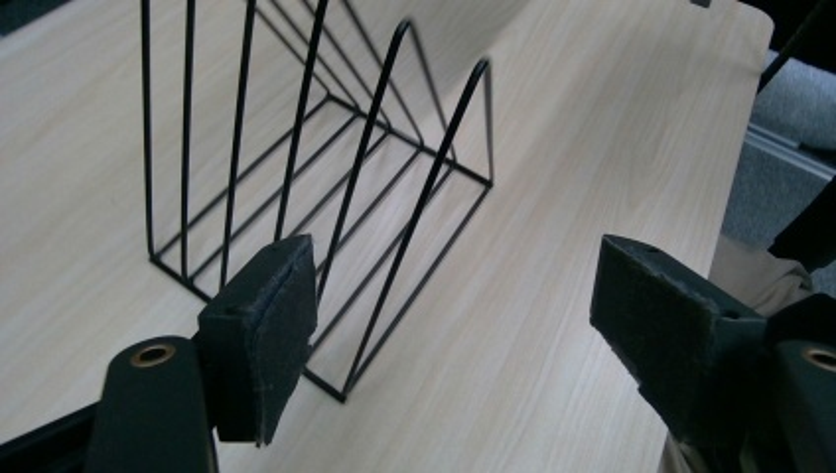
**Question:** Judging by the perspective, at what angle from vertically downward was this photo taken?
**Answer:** 28°.

